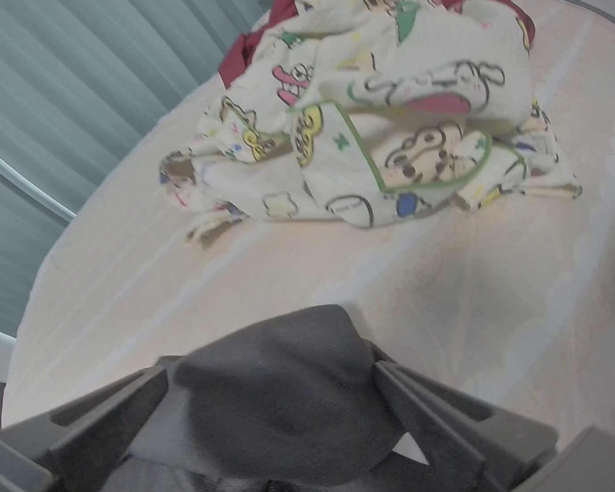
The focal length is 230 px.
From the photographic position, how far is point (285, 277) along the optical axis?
13.5 centimetres

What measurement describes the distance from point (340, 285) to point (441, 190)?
0.07m

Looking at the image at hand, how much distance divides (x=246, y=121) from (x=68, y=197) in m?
1.50

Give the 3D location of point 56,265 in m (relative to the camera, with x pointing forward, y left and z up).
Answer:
(0.483, 0.813, -0.058)

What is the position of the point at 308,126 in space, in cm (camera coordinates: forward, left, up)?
(11.2, -0.2, 6.1)

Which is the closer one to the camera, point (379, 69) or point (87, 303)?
point (379, 69)

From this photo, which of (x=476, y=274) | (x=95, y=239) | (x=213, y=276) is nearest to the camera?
(x=476, y=274)

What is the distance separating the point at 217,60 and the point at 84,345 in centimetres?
137.6

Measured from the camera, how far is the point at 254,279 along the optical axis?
5.61 inches

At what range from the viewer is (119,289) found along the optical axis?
0.684 feet

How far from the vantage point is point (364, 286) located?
0.378 feet

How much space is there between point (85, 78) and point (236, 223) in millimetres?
1343

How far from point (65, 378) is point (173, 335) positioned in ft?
0.78

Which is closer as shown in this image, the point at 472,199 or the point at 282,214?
the point at 472,199

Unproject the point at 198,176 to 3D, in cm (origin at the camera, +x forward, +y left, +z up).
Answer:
(17.2, 8.7, 5.8)

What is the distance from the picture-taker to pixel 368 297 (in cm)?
11.1

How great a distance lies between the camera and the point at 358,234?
0.429 feet

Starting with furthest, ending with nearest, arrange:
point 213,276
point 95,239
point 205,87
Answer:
point 205,87
point 95,239
point 213,276

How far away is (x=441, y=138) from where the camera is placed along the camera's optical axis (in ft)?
0.33

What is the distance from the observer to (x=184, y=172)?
0.590 ft

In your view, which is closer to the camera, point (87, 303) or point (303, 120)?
point (303, 120)

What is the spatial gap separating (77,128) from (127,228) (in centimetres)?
114.2

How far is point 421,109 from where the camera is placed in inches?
3.54
